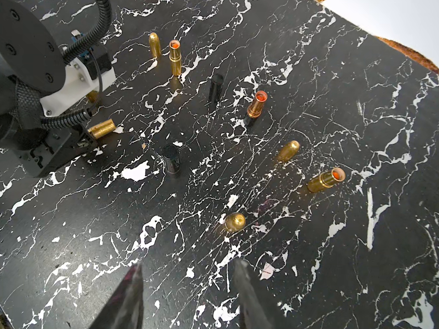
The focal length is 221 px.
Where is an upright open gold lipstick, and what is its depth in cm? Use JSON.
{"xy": [175, 56], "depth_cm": 35.0}
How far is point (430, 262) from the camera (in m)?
0.288
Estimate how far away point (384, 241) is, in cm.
29.7
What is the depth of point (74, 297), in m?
0.272
